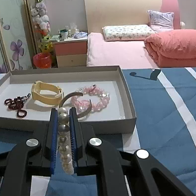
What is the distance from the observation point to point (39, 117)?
0.29 metres

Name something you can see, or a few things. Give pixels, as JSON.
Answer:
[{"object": "pearl bracelet", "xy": [65, 141]}]

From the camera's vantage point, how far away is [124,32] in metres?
1.71

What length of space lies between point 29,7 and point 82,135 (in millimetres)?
2413

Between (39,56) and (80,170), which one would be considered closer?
(80,170)

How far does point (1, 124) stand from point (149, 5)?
7.561 feet

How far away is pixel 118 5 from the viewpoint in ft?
6.08

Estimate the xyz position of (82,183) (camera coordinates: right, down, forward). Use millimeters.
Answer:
(-14, 118, 184)

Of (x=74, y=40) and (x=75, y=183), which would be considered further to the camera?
(x=74, y=40)

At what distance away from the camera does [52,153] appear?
0.07m

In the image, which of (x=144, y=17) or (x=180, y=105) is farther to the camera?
(x=144, y=17)

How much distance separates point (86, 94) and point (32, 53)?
2.15 meters

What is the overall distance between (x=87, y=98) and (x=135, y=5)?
2.07 metres

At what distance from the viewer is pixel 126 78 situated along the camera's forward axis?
1.361ft

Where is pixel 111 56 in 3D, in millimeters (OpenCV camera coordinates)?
(126, -371, 1355)

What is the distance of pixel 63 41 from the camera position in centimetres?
186.2

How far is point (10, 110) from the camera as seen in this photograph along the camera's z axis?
303mm

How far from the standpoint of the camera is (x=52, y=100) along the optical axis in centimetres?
31.2
